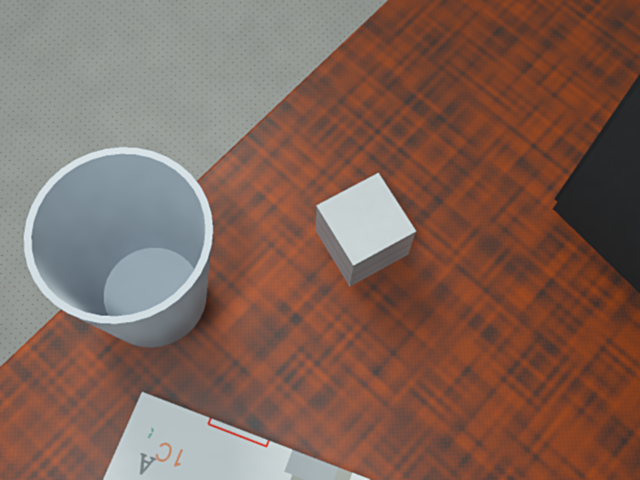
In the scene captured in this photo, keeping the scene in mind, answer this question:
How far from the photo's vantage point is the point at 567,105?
1.736 ft

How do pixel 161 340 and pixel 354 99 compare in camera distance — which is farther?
pixel 354 99

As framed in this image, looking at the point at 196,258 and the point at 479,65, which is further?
the point at 479,65

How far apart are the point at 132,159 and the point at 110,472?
14.8 cm

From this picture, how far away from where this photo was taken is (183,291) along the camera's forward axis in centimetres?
38.6

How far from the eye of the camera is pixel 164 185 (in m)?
0.43

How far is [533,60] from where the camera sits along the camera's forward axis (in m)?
0.54

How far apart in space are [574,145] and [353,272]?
0.16m

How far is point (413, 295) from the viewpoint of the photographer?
19.24 inches

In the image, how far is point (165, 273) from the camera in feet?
1.59

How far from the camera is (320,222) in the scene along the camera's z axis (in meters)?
0.48

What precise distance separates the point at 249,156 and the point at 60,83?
1122 mm

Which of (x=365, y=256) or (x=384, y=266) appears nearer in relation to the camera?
(x=365, y=256)

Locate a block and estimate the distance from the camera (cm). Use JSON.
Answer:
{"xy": [364, 229], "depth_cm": 46.1}

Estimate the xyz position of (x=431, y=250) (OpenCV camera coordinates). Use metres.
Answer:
(0.061, 0.006, 0.497)

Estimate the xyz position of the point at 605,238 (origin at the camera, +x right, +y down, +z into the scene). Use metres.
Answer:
(0.151, -0.001, 0.482)

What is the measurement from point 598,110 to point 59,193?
0.31 m

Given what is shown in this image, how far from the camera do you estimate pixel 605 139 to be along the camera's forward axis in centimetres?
42.2
